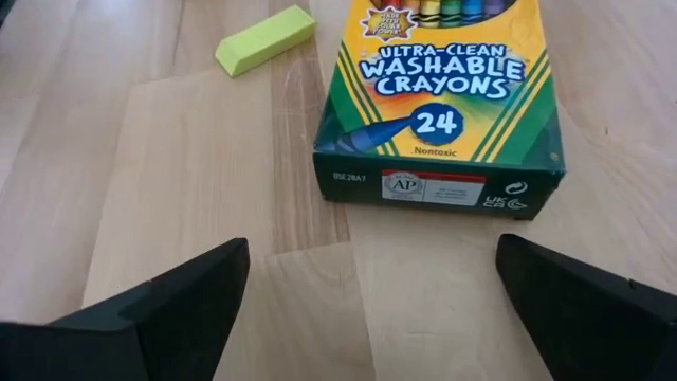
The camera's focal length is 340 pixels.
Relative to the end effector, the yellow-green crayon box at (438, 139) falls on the right.
